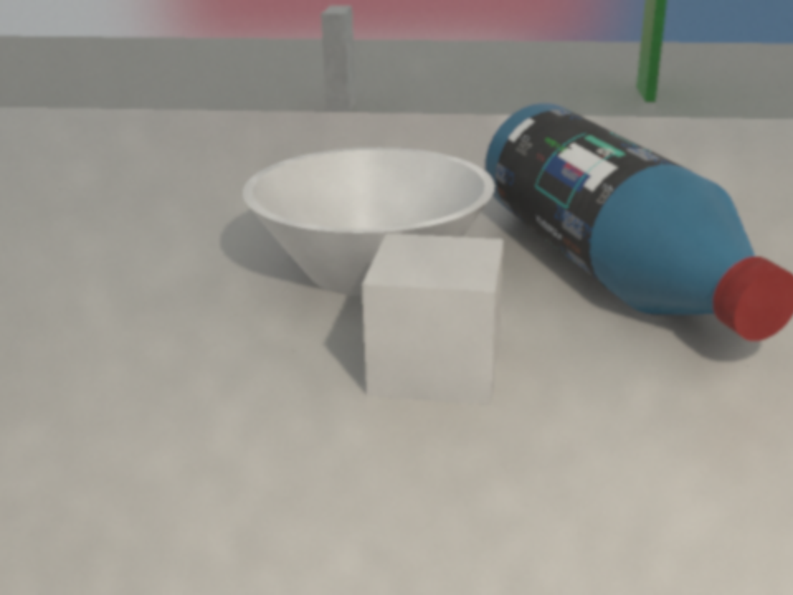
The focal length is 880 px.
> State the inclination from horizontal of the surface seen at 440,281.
2 degrees
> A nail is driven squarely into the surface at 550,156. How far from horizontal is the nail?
44 degrees
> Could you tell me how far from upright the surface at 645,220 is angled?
35 degrees
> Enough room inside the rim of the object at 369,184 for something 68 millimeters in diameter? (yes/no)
yes
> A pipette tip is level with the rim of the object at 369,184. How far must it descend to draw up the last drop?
41 millimeters
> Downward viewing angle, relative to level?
27 degrees
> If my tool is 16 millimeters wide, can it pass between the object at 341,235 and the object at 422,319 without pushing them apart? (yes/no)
no
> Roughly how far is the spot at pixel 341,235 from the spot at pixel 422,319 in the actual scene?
71 millimeters
